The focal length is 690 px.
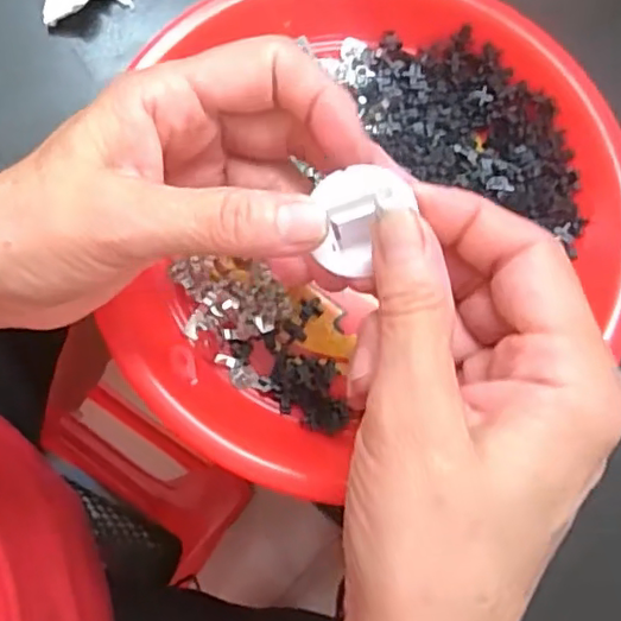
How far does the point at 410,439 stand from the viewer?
17.5 cm

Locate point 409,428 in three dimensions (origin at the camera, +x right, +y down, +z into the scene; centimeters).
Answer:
(2.4, 2.9, 17.6)

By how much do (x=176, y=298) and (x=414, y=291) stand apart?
136 millimetres

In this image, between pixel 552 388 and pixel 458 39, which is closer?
pixel 552 388

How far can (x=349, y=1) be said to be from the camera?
1.063 ft

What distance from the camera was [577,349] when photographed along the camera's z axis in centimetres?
18.0

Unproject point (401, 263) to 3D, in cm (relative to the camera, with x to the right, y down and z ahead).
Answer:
(2.5, -1.3, 19.8)

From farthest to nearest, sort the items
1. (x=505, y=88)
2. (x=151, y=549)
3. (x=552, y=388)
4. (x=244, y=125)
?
(x=151, y=549) → (x=505, y=88) → (x=244, y=125) → (x=552, y=388)

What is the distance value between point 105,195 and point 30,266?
30mm

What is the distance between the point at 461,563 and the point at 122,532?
0.411 metres

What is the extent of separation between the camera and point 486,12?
320mm

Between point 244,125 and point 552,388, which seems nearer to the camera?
point 552,388

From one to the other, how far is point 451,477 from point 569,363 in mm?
41

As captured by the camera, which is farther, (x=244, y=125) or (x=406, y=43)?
(x=406, y=43)

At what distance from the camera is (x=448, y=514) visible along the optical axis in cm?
16.9

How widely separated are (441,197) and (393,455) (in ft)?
0.250

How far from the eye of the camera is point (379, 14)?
326 millimetres

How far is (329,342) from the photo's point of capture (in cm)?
30.2

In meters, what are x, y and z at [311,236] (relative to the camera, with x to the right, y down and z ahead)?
(0.000, -0.021, 0.196)

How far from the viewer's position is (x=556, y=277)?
0.630ft

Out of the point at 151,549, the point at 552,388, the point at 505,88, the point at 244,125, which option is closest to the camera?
the point at 552,388

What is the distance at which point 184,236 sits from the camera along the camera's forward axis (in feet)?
0.626

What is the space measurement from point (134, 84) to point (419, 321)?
107 mm
